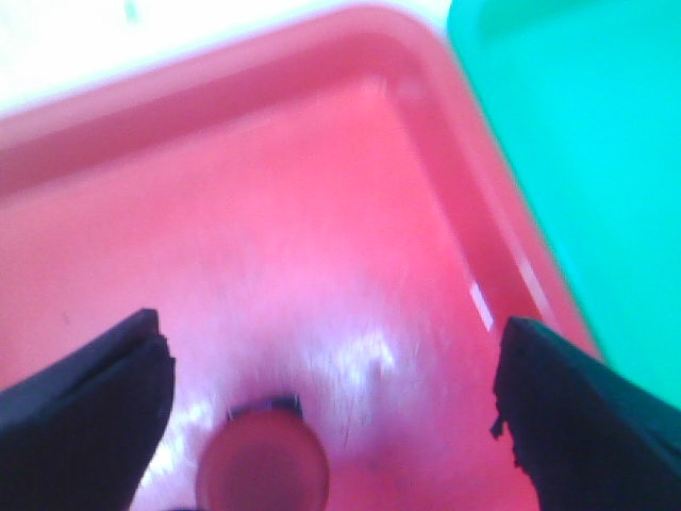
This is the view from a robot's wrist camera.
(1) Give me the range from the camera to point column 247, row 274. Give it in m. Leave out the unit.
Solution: 0.235
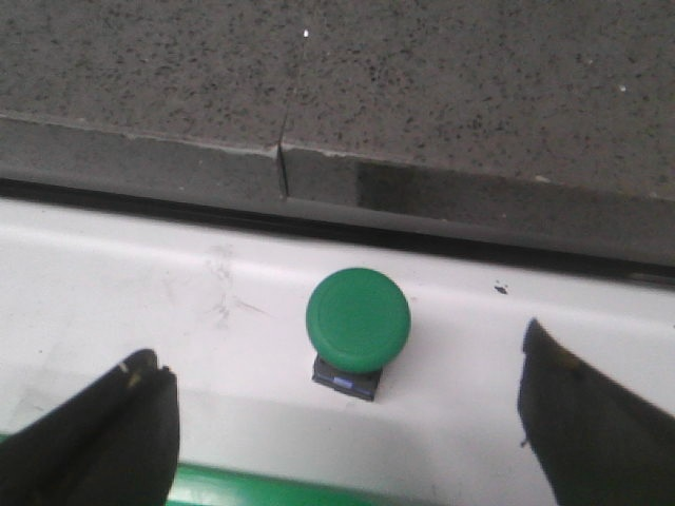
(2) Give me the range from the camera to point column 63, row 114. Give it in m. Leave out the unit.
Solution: 0.201
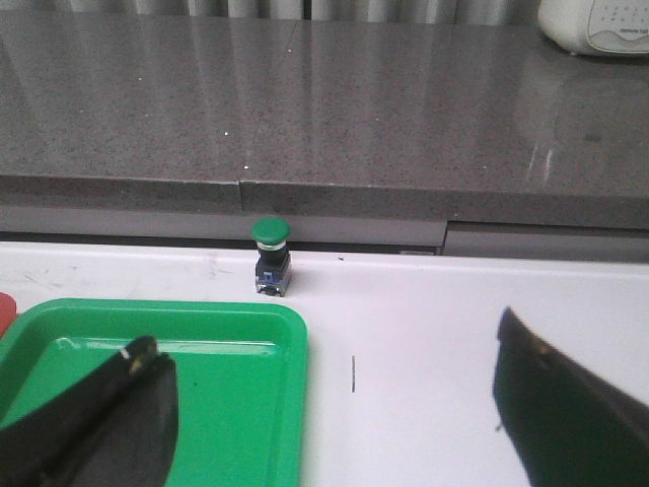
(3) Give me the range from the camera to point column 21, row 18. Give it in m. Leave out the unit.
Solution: 0.994
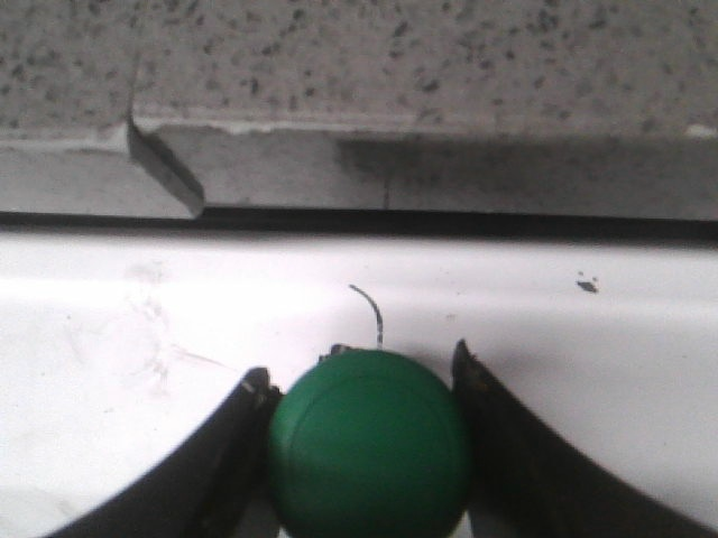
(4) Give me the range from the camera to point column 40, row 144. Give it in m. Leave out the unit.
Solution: 0.102
